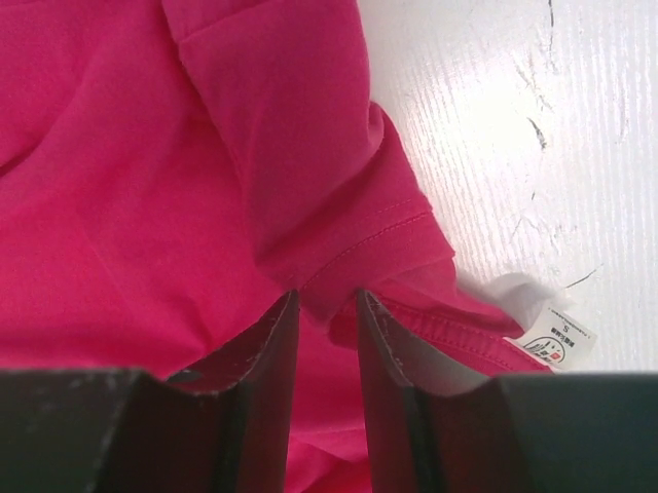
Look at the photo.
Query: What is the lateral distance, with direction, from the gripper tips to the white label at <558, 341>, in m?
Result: Around 0.097 m right.
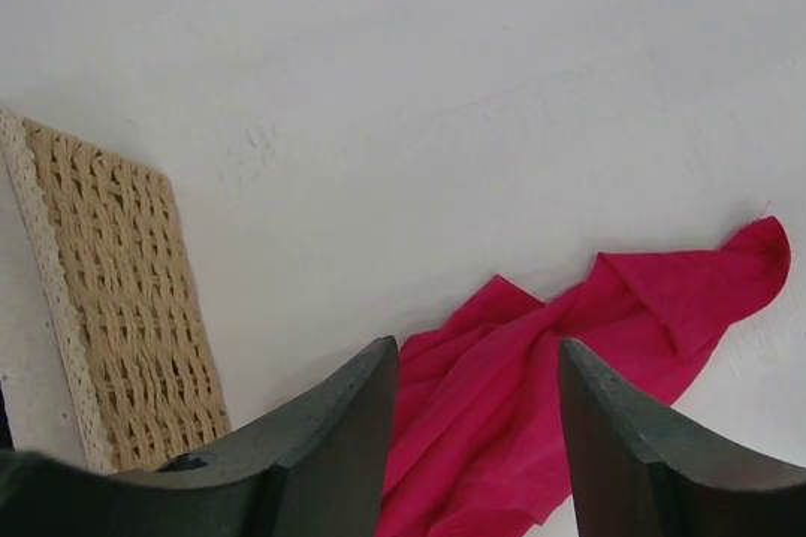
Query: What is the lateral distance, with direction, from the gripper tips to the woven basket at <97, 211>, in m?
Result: Around 0.245 m left.
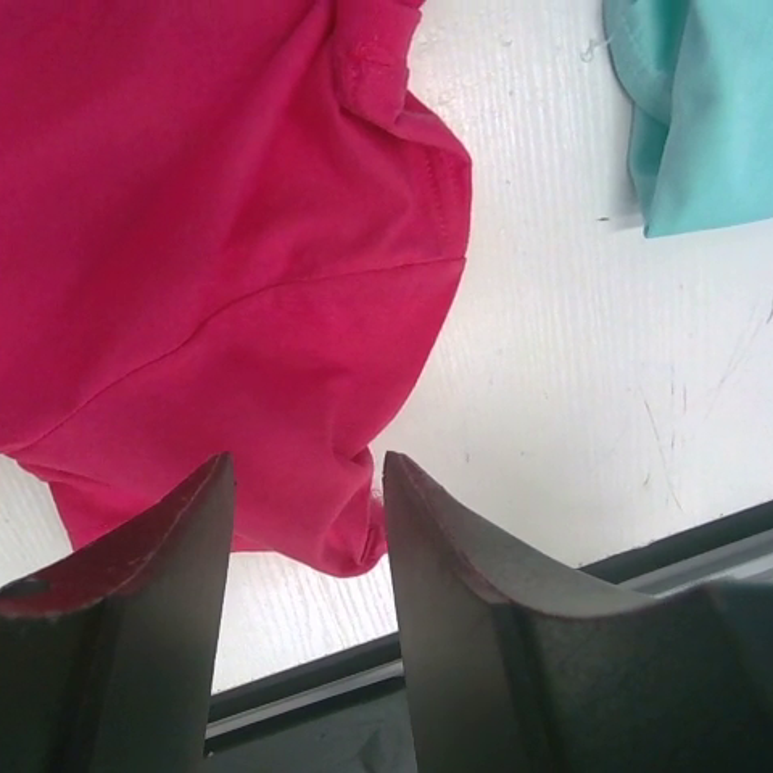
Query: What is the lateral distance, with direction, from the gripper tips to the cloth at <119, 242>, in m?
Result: Around 0.069 m left.
